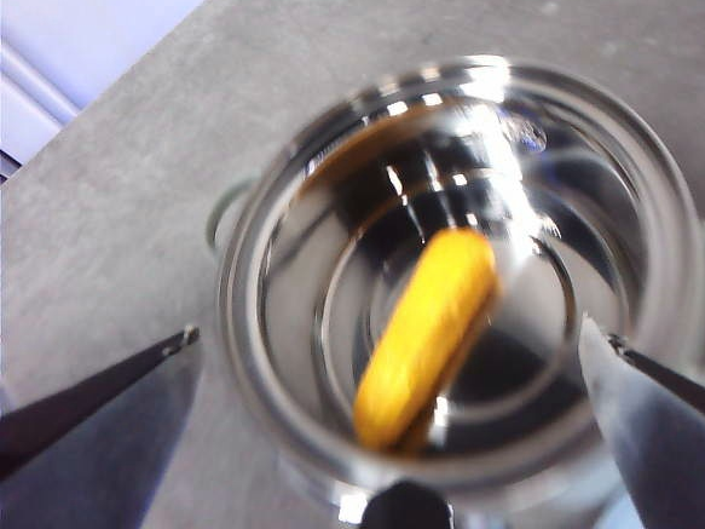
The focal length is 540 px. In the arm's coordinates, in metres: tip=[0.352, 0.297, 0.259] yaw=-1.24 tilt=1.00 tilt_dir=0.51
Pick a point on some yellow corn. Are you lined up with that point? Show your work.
Yellow corn: at (426, 335)
Spot straight below the gripper: (465, 452)
Offset right in the image ≈ -0.023 m
Offset up in the image ≈ 0.071 m
Image right, in the arm's axes = (cos(yaw), sin(yaw)) = (cos(-1.24), sin(-1.24)) = (0.325, -0.946)
Image up, in the arm's axes = (-sin(yaw), cos(yaw)) = (0.946, 0.325)
Move = offset right × image right + offset up × image up = -0.023 × (0.325, -0.946) + 0.071 × (0.946, 0.325) = (0.060, 0.045) m
Goal = tip + move = (0.352, 0.297) + (0.060, 0.045) = (0.412, 0.342) m
Distance to move = √(0.060² + 0.045²) = 0.075 m
Lined up (within 0.02 m)? 0.075 ≥ 0.02, so no
